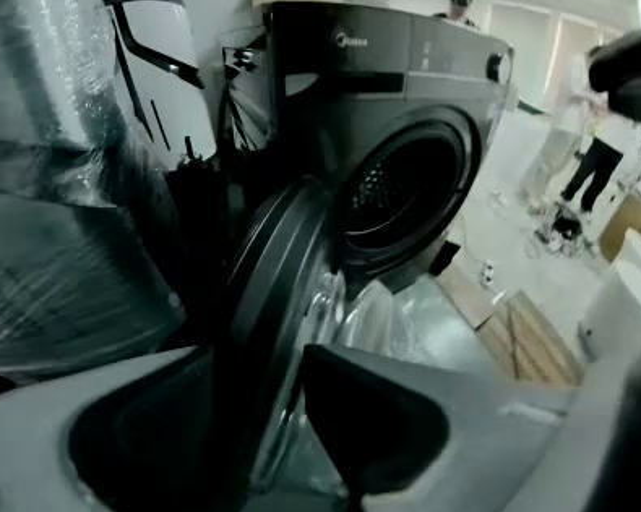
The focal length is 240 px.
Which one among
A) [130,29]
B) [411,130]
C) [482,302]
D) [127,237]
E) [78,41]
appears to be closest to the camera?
[78,41]

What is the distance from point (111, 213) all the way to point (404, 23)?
55.4 centimetres

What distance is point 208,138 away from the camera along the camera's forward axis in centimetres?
105.1

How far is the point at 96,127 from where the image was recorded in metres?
0.250

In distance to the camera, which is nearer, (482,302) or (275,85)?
(275,85)

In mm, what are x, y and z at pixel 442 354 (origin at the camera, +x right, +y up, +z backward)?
(454, -361, -879)

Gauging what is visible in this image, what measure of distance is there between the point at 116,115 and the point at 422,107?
549mm

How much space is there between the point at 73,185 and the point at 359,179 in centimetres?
49.1

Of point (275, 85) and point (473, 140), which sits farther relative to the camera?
point (473, 140)

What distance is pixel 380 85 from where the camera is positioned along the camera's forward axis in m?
0.323

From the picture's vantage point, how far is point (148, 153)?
1.609 feet

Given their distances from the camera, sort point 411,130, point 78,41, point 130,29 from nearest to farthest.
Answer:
point 78,41 → point 411,130 → point 130,29

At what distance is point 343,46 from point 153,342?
2.340 ft

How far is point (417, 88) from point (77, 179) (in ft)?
1.855

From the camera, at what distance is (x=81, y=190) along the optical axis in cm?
25.3

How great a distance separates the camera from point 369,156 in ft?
1.384

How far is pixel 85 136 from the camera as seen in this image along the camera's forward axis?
23.4 cm

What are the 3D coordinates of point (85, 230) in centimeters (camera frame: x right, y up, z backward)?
(-37.0, 3.1, -27.6)

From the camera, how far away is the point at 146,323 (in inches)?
18.13

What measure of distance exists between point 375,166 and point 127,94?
636 millimetres

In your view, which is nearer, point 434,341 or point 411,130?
point 411,130

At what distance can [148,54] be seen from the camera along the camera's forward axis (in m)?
0.614

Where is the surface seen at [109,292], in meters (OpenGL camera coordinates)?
(-0.391, -0.082, -0.356)
